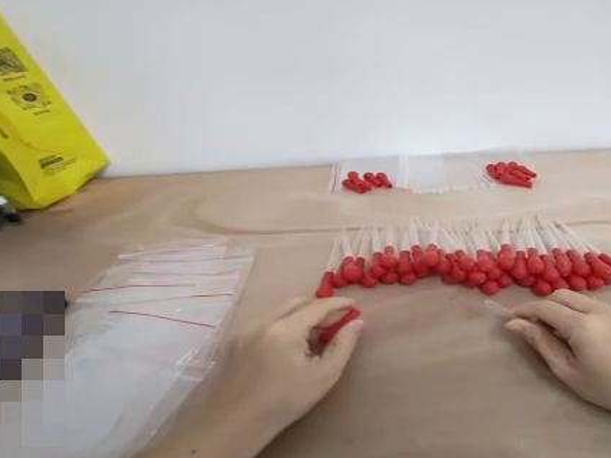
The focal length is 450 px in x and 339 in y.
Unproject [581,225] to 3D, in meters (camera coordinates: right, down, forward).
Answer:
(0.277, 0.000, 0.414)

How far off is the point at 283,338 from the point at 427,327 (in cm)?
11.4

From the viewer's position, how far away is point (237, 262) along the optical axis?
48.8cm

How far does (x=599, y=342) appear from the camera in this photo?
24.4cm

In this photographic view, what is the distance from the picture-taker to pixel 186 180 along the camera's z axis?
694 mm

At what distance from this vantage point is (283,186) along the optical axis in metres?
0.623

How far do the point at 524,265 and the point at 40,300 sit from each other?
41.3 centimetres

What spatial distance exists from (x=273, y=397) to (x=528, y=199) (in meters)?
0.364

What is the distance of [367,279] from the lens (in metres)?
0.415

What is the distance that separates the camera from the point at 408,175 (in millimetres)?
589

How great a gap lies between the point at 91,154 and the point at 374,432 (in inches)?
24.72

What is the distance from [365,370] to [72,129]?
59.9 centimetres

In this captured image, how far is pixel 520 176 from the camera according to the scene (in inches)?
20.13

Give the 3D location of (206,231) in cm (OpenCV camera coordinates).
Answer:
(-9.9, 0.0, 55.8)

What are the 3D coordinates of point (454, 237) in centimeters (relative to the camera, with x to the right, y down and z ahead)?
(14.3, 1.4, 43.3)

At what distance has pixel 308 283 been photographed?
17.21 inches

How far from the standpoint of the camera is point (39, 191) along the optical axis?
67.7 centimetres

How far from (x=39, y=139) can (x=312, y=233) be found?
1.376ft
